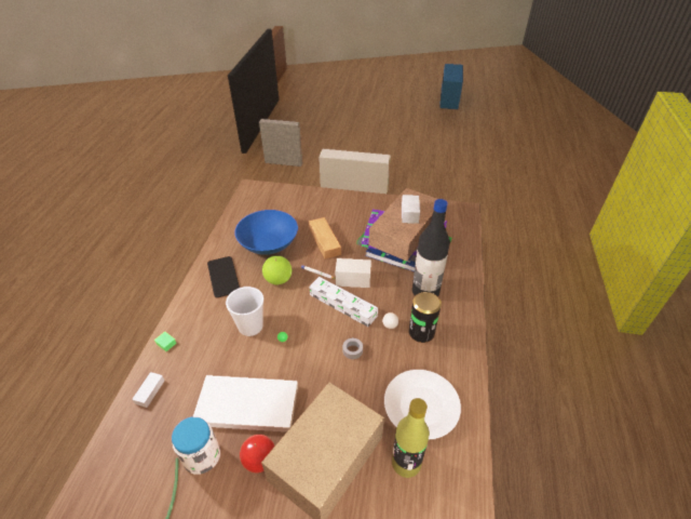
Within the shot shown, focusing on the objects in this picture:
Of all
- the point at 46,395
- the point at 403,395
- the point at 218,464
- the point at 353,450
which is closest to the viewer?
the point at 353,450

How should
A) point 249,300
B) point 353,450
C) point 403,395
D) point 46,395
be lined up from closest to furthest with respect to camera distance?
1. point 353,450
2. point 403,395
3. point 249,300
4. point 46,395

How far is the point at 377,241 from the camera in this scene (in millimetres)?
1321

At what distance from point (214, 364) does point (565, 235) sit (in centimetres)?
211.9

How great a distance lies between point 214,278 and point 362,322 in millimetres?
439

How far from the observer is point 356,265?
1275mm

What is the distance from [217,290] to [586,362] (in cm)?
157.1

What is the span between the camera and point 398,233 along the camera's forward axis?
4.233 feet

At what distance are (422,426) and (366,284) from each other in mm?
524

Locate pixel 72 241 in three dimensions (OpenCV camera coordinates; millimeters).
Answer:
(-1472, -96, 2525)

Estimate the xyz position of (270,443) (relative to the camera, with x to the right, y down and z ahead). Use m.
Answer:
(-0.148, 0.364, 0.925)

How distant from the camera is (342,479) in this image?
85.3 cm

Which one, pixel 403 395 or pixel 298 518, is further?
pixel 403 395

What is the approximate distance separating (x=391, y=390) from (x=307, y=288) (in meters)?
0.387

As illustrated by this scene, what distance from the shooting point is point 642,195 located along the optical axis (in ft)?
6.593

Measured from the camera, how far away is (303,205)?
1.558 m

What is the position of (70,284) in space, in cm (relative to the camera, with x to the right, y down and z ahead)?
(-135.0, 12.5, 229.8)

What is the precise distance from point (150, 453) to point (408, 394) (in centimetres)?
56.1

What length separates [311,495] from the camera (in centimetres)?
82.0

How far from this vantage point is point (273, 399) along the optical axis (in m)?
1.028

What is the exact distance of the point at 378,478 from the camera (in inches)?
36.56

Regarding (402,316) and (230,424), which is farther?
(402,316)

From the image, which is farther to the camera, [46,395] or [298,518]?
[46,395]
